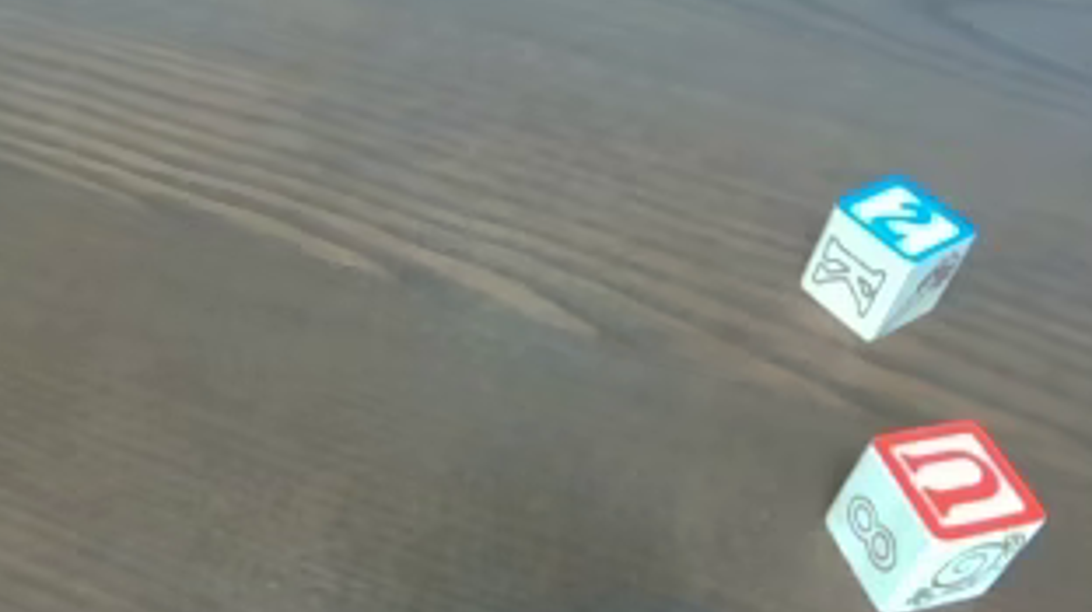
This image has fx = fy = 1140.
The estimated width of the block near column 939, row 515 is 42 mm.
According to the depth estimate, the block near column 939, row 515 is 245 mm from the camera.
